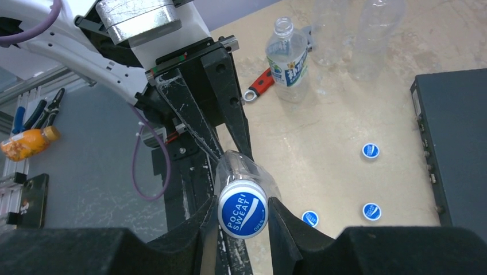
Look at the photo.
Q1. Once the picture is given a quarter turn to the left, is the bottle at <286, 48> positioned higher or lower than the blue cap at <371, 210>? Answer in JSON.
A1. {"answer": "lower"}

Q2. Were the blue cap at <371, 210> exchanged with an item placed at the very middle of the picture, in which direction, right or left, would the item be carried? Answer in JSON.
A2. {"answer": "right"}

Q3. In OpenGL-style texture coordinates with v = 0 at the bottom of the image, which has the smaller v, the bottle at <286, 48> or the blue cap at <371, 210>? Answer in JSON.
A3. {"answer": "the blue cap"}

